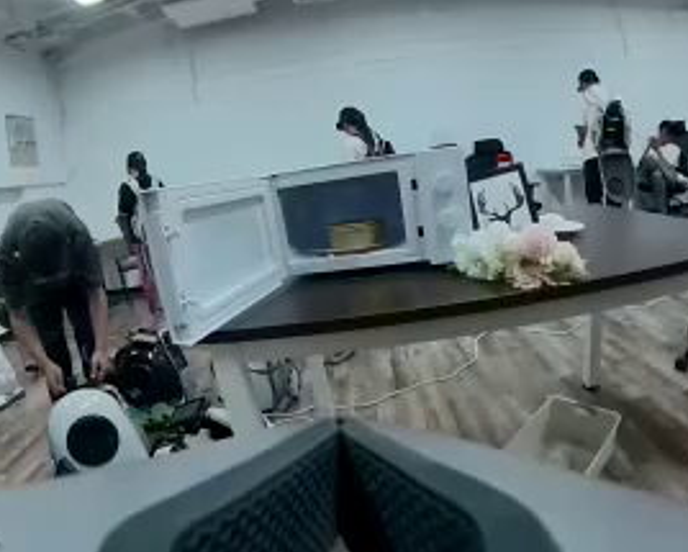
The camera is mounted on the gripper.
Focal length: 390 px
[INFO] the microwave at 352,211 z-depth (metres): 0.941
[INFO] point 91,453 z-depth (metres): 1.194
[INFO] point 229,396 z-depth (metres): 0.728
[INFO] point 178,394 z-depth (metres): 1.691
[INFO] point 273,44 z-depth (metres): 3.785
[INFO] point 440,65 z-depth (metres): 3.743
